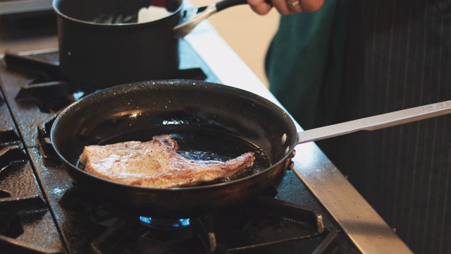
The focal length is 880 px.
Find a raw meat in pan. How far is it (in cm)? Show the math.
Pixel: (157, 164)
Edges: (79, 159), (251, 166)
Size in pixels = √((251 − 79)² + (166 − 159)²) = 172 px
Actual size ≈ 19.0 cm
Distance = focal length × actual size / size in pixels = 880 × 19.0 / 172 = 97.2 cm
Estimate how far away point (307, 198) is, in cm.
99.5
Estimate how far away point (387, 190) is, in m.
1.40
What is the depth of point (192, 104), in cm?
111.2
